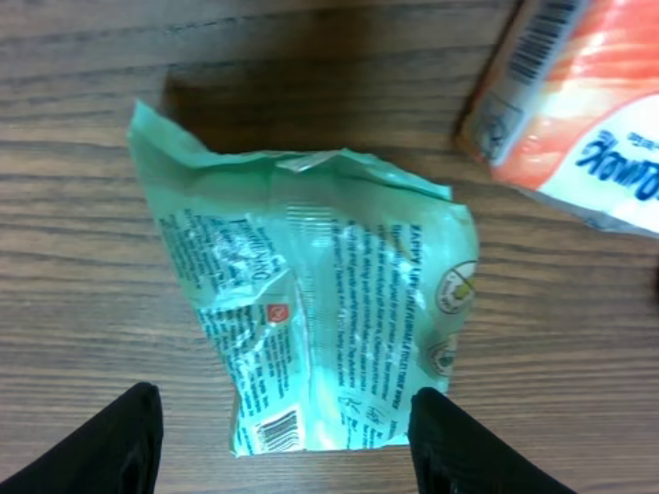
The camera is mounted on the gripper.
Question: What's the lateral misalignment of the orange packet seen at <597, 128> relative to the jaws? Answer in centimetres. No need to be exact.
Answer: Right by 6 centimetres.

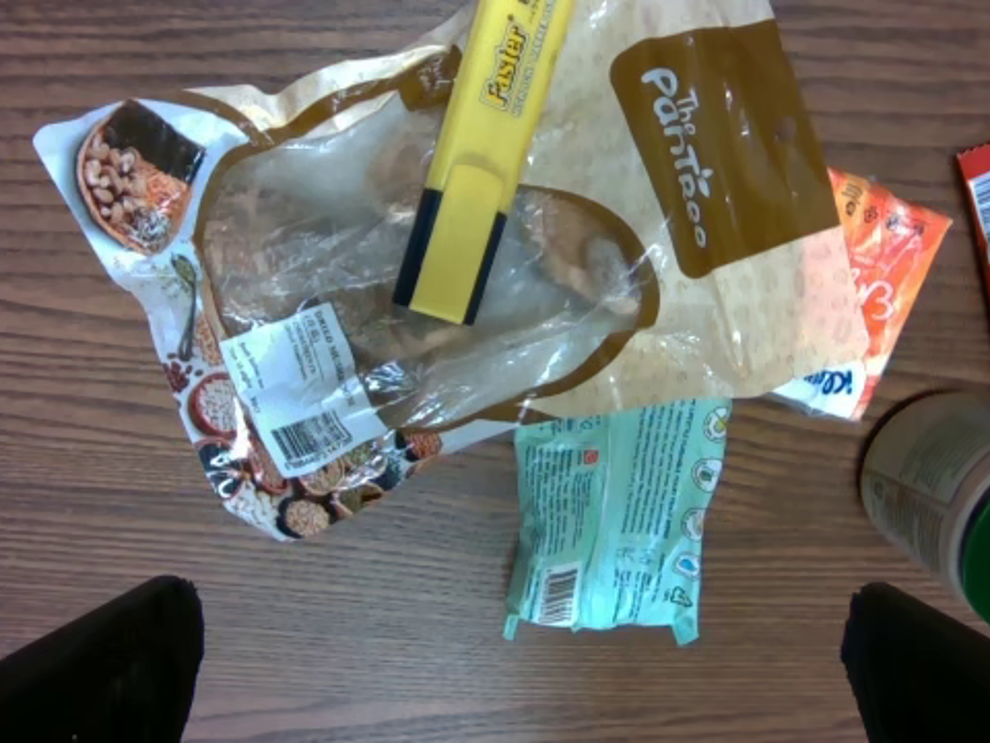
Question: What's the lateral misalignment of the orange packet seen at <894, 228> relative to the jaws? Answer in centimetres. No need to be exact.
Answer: Right by 12 centimetres.

